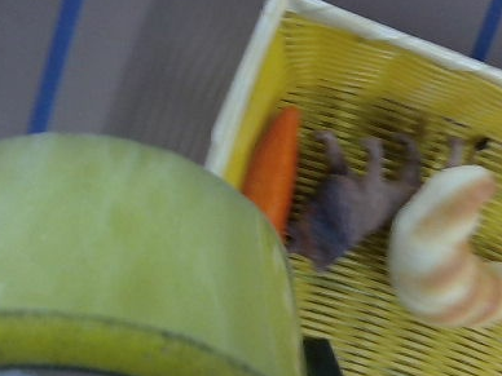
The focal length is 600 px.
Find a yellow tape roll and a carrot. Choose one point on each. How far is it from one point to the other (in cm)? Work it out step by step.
Yellow tape roll: pixel (97, 255), depth ≈ 10.1 cm
Carrot: pixel (269, 181), depth ≈ 33.1 cm
Gap across the image ≈ 5.0 cm
Depth gap = 33.1 − 10.1 = 23.0 cm
Total distance = √(gap across the image² + depth gap²) = √(5.0² + 23.0²) = 23.5 cm
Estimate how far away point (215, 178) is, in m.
0.130
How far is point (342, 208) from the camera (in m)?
0.331
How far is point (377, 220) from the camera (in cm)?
33.5
